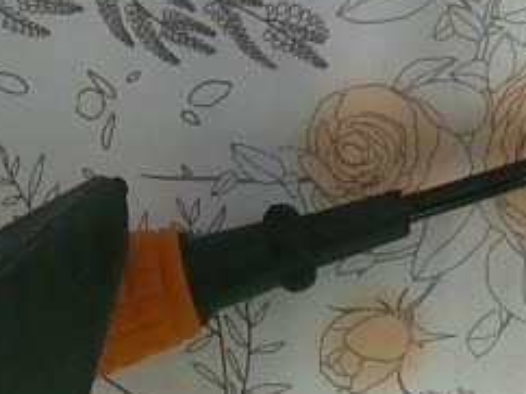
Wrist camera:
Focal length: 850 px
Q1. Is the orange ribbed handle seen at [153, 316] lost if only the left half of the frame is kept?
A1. no

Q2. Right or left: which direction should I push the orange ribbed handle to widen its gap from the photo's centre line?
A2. left

